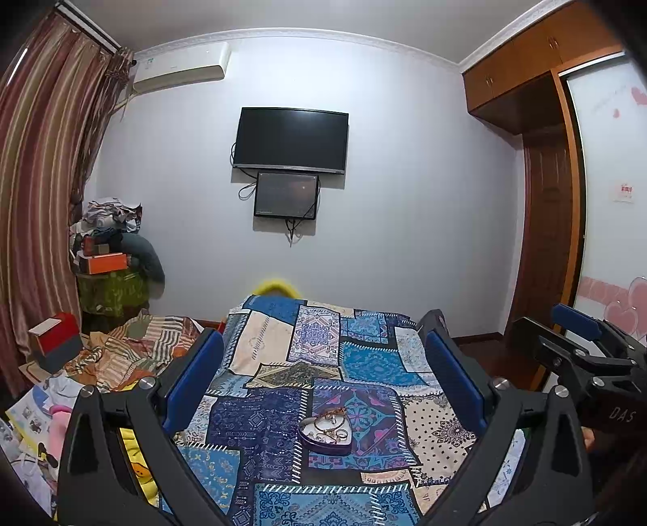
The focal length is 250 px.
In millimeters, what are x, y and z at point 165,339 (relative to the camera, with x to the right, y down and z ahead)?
(-724, 360, 924)

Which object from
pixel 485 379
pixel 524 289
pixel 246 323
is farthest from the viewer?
pixel 524 289

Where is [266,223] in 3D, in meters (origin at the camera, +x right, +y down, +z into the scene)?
(-0.384, -0.245, 1.616)

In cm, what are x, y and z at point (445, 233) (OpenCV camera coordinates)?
(93.4, -21.2, 175.3)

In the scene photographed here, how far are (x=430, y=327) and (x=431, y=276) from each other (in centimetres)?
39.9

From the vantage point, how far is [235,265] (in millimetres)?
1635

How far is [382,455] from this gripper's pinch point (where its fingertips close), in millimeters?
401

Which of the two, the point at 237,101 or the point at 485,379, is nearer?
the point at 485,379

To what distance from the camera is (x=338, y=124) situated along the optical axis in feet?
4.879

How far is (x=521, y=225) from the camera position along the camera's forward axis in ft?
5.828

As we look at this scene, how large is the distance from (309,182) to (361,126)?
1.899 feet

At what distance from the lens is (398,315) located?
1048mm

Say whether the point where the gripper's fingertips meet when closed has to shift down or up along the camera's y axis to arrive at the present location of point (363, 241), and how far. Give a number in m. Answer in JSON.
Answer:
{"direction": "up", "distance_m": 0.168}

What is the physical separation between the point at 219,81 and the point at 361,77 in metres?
1.081

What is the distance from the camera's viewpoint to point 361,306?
5.829ft

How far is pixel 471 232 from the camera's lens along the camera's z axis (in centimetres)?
177.7

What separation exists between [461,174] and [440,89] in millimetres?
775

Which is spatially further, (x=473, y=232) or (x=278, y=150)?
(x=473, y=232)

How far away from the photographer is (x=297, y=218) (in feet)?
5.127

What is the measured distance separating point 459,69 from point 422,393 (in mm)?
2546

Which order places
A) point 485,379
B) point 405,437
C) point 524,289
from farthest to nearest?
1. point 524,289
2. point 405,437
3. point 485,379

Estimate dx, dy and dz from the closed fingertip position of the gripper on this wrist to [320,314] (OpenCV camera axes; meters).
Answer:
(-0.014, 0.184, 0.864)

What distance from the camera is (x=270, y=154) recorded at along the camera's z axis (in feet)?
4.838

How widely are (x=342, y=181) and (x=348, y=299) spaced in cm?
82.6

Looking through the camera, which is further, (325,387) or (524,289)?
(524,289)

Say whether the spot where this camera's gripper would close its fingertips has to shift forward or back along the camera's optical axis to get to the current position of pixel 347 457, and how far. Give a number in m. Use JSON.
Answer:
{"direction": "forward", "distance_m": 0.203}

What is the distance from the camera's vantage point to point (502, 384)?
0.217ft
